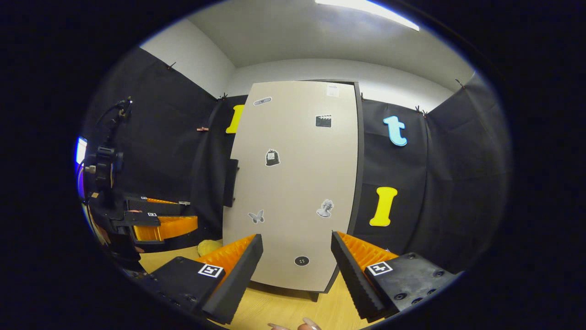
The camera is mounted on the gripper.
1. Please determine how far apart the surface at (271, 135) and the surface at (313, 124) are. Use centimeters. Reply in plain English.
The surface at (271, 135) and the surface at (313, 124) are 12.2 centimeters apart.
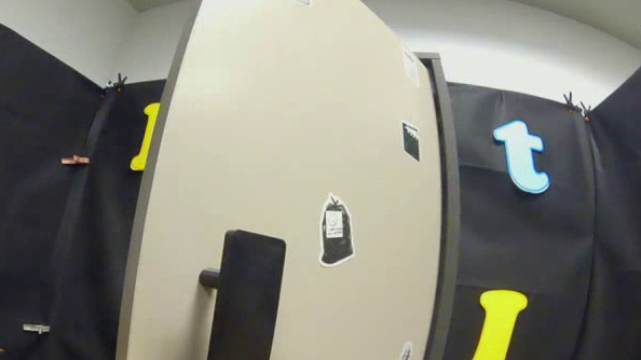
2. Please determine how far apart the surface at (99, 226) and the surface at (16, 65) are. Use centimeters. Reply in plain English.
The surface at (99, 226) and the surface at (16, 65) are 73.5 centimeters apart.
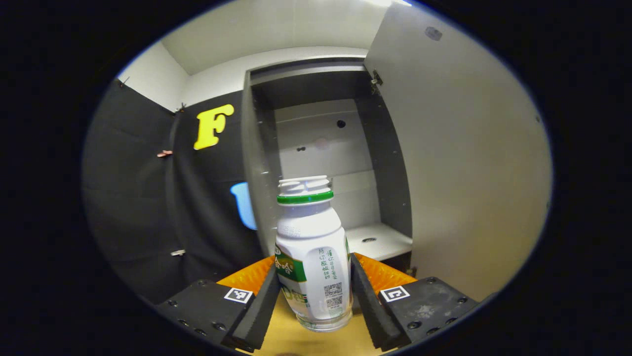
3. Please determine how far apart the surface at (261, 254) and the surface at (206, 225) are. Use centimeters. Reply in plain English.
The surface at (261, 254) and the surface at (206, 225) are 37.7 centimeters apart.
